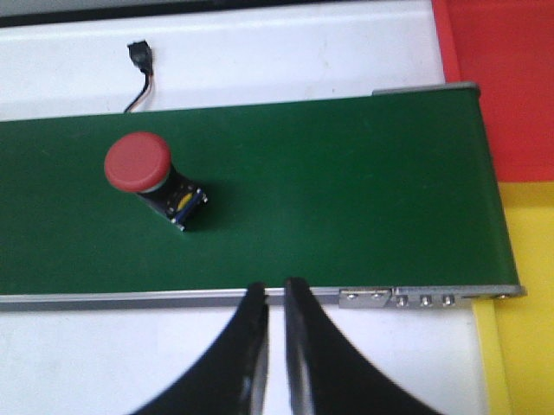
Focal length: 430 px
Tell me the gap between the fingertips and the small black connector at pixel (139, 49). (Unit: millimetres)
The fingertips are 400 millimeters from the small black connector at pixel (139, 49).
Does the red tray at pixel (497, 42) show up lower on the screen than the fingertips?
No.
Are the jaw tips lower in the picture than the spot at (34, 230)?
Yes.
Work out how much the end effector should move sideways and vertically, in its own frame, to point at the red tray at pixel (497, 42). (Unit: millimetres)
To line the gripper up with the red tray at pixel (497, 42) in its own frame, it should move 206 millimeters right and 65 millimeters up.
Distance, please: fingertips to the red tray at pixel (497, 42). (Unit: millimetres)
I'd put it at 400 millimeters.
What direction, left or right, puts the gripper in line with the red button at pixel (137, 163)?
Pretty sure it's left.
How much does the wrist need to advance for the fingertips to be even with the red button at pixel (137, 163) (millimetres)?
Approximately 132 millimeters.
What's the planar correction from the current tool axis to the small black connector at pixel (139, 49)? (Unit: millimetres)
To line the gripper up with the small black connector at pixel (139, 49) in its own frame, it should move 144 millimeters left and 58 millimeters up.
